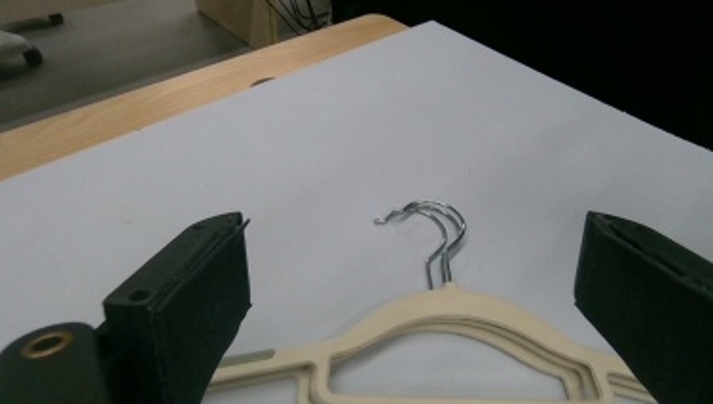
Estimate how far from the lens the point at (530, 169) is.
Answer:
Close to 0.356 m.
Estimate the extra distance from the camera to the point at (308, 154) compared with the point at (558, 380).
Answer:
Approximately 0.124 m.
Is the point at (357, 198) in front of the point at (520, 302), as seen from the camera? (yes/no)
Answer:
No
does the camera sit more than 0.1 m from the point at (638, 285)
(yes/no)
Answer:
No
